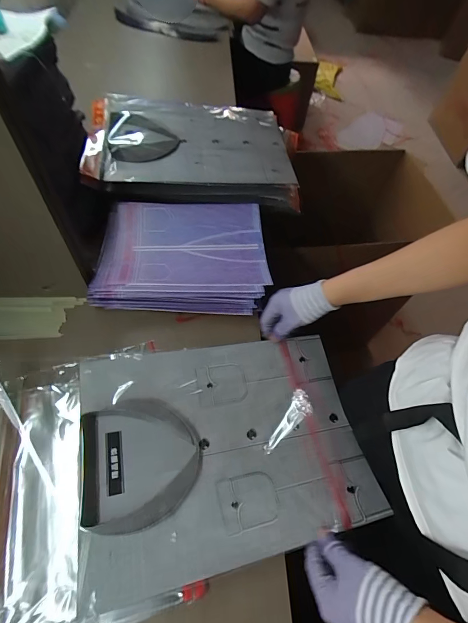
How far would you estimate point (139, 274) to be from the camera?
1.844 feet

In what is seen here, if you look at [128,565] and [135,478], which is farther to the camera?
[135,478]

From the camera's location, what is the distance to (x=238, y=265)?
0.609 meters

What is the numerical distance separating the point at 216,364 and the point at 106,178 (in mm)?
418

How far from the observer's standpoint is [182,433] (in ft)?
1.467

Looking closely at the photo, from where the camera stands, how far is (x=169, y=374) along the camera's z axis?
1.576 feet

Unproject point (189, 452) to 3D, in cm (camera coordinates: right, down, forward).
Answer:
(-6.0, 18.8, 43.5)

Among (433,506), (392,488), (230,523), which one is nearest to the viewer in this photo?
(433,506)

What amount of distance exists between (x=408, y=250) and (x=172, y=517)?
0.436 metres

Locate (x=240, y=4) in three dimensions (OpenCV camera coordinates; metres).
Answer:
(0.028, -1.326, 1.407)

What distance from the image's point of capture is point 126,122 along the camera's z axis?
71.6cm

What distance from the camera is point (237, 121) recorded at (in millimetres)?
780

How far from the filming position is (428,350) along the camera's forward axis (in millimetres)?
398

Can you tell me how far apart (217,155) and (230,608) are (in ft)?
2.482

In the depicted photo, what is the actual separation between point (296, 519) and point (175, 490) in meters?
0.155

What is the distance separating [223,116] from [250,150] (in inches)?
5.54

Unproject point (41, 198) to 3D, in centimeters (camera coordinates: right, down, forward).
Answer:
(-24.1, -14.2, 40.8)

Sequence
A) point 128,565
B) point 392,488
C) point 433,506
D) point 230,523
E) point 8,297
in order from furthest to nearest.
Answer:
point 8,297 > point 392,488 > point 230,523 > point 128,565 > point 433,506

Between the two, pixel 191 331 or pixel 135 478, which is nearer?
pixel 135 478

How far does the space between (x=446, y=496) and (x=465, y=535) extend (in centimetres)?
3.0

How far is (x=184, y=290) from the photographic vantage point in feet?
1.795

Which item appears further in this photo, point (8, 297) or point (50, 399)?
point (8, 297)

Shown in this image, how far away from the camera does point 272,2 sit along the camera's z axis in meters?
1.386
